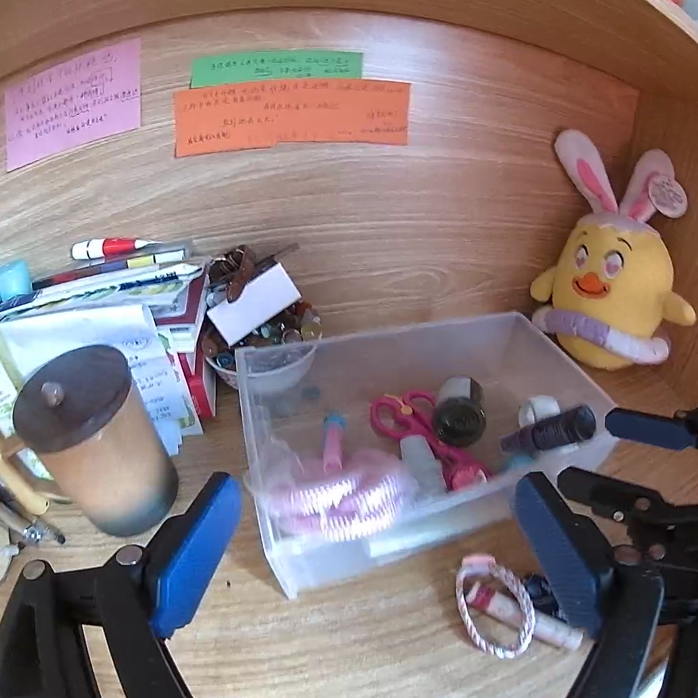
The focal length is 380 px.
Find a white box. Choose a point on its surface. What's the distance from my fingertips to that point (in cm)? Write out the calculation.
Where the fingertips would meet: pixel (378, 473), depth ≈ 13.1 cm
White box: pixel (254, 303), depth ≈ 28.5 cm
Forward = object depth - fingertip depth = 28.5 - 13.1 = 15.4 cm
Right of the fingertips ≈ -9.8 cm
Down from the fingertips ≈ -9.1 cm
Straight-line distance = √(forward² + right² + down²) = √(15.4² + (-9.8)² + (-9.1)²) = 20.4 cm
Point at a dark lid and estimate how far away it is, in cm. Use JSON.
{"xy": [80, 395], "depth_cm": 16.8}
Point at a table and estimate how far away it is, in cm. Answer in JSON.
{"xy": [355, 674], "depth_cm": 16.7}
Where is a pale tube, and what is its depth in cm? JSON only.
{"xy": [554, 631], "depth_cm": 17.4}
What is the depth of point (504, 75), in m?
0.28
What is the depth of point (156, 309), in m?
0.22
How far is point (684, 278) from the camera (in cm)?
33.5
